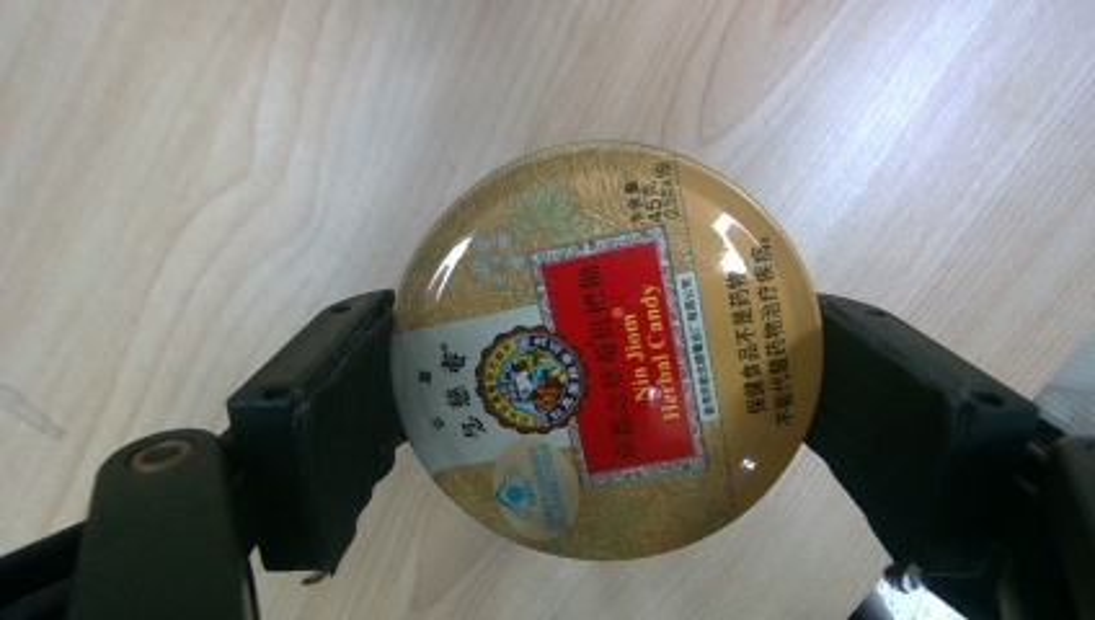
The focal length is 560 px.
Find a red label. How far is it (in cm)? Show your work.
Location: (605, 288)
Edges: (599, 255), (642, 463)
Size in the image = sqrt((642 - 599)^2 + (463 - 255)^2) = 212 px
Physical size ≈ 3.4 cm
Depth = focal length * physical size / size in the image = 560 * 3.4 / 212 = 9.0 cm
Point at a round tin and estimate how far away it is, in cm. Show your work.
Location: (605, 344)
Edges: (393, 351), (819, 351)
Size in the image = 819 - 393 = 426 px
Physical size ≈ 6.8 cm
Depth = focal length * physical size / size in the image = 560 * 6.8 / 426 = 8.9 cm
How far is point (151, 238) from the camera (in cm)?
18.7
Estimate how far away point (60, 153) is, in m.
0.185
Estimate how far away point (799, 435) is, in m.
0.091
